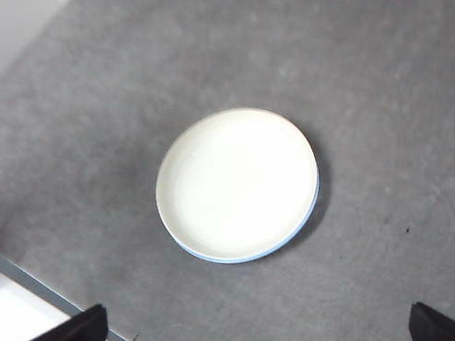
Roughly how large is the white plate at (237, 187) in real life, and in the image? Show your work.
Actual size ≈ 20.2 cm
Edge pixels: (163, 222), (310, 148)
Size in pixels = √((310 − 163)² + (222 − 148)²) = 165 px
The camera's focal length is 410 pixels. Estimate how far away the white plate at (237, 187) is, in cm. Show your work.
Distance = focal length × actual size ÷ size in pixels = 410 × 20.2 ÷ 165 = 50.2 cm
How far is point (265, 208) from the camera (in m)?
0.499
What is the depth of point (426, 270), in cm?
43.2
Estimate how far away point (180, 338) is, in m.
0.463
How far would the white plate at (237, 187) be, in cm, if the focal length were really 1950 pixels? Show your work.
Distance = focal length × actual size ÷ size in pixels = 1950 × 20.2 ÷ 165 = 238.7 cm
